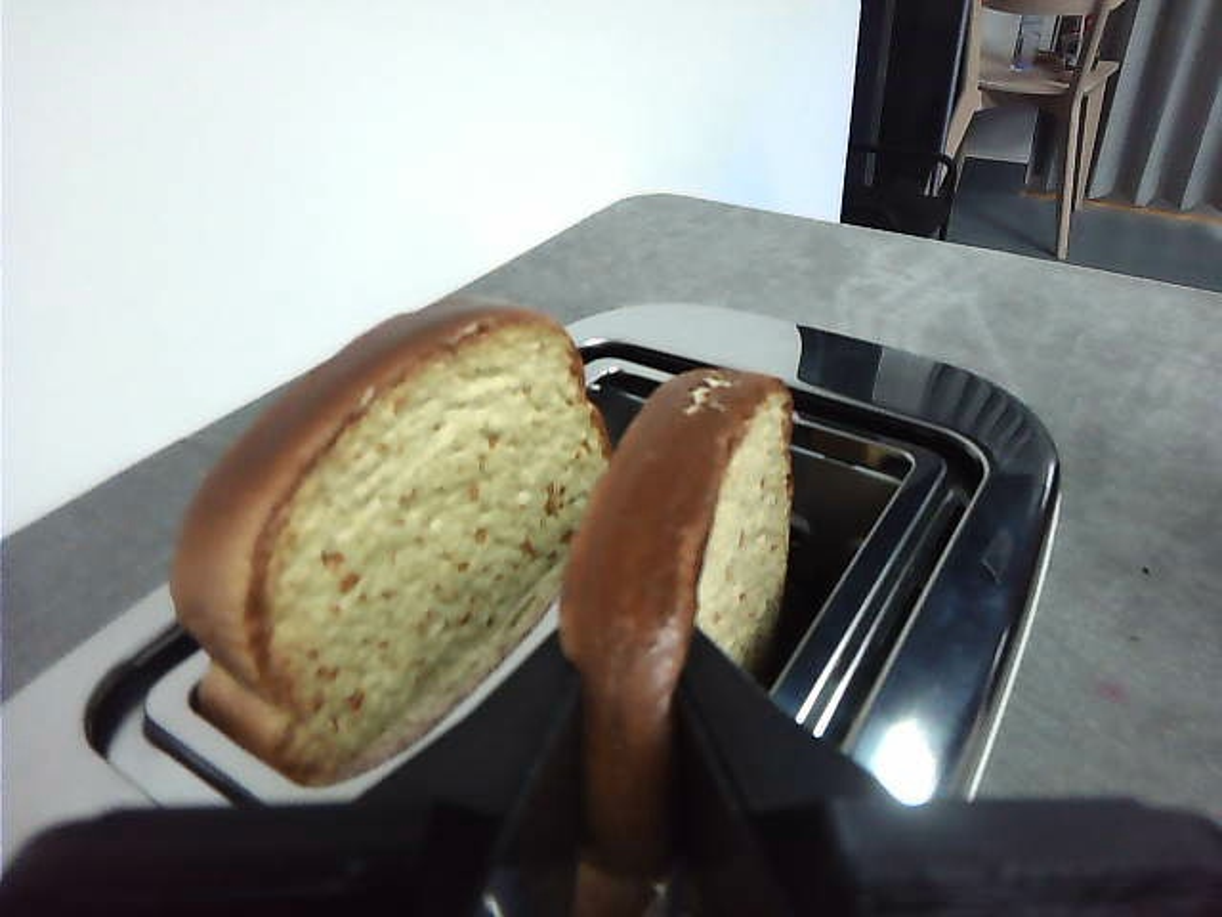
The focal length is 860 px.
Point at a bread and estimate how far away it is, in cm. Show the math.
Location: (375, 543)
Edge pixels: (209, 716), (570, 343)
Apparent span = sqrt((570 - 209)**2 + (716 - 343)**2) = 519 px
True span ~ 10.4 cm
Distance = focal length * true span / apparent span = 860 * 10.4 / 519 = 17.2 cm
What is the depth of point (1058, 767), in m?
0.348
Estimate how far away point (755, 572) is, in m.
0.162
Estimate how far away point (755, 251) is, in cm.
78.4
